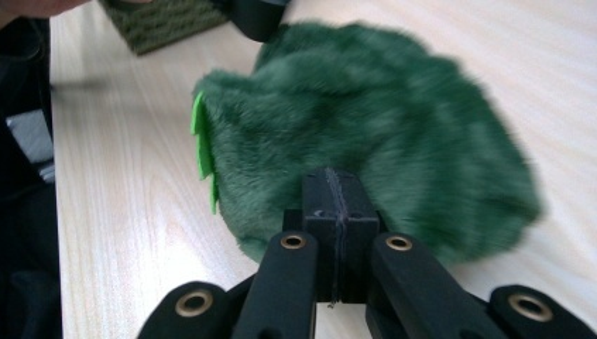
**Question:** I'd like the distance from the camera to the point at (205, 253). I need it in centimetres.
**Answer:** 17.6 centimetres, roughly.

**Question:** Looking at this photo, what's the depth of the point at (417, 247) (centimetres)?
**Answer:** About 6.8 centimetres from the camera.

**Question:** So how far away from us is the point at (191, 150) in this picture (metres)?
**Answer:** Roughly 0.224 metres from the viewpoint.

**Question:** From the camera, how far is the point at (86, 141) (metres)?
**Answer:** Roughly 0.248 metres from the viewpoint.

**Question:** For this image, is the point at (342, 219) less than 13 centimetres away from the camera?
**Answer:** yes

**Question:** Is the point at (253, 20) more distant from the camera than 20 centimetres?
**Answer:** no

